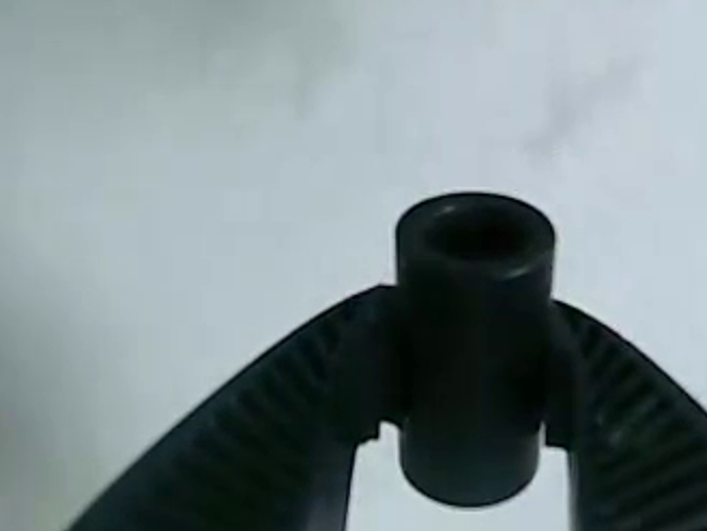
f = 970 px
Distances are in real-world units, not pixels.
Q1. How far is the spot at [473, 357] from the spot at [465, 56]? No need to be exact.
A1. approximately 0.10 meters

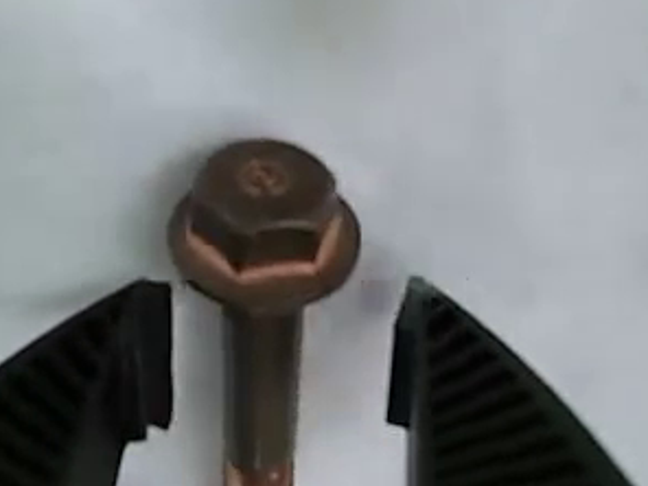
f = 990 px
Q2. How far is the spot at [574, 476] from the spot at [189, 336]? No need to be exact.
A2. approximately 0.06 meters

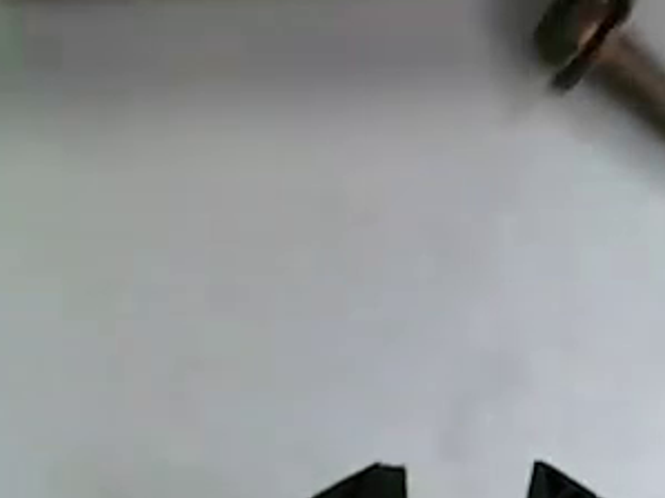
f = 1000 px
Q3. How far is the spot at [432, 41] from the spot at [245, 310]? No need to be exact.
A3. approximately 0.06 meters

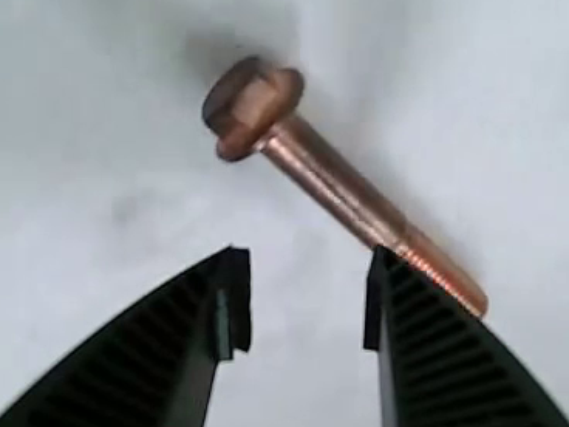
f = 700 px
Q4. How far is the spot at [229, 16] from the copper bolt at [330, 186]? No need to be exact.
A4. approximately 0.04 meters

